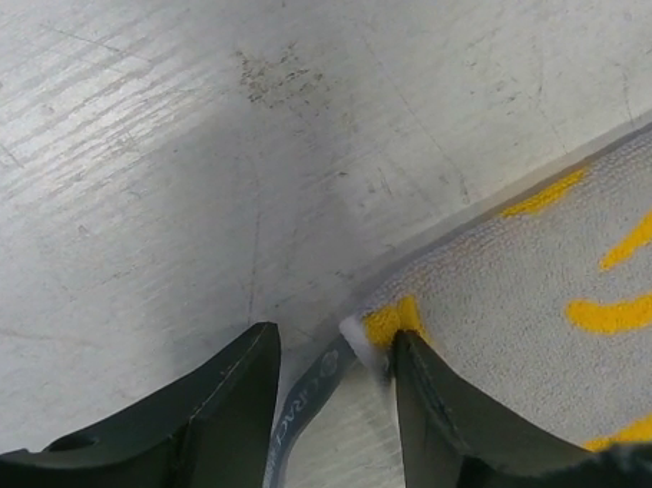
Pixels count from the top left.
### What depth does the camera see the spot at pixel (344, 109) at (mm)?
About 138 mm.

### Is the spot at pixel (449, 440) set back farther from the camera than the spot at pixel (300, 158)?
No.

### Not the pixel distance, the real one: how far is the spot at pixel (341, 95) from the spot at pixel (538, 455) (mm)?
About 96 mm.

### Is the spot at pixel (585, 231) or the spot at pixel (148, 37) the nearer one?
The spot at pixel (148, 37).

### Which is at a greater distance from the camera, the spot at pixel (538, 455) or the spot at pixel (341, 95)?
The spot at pixel (341, 95).

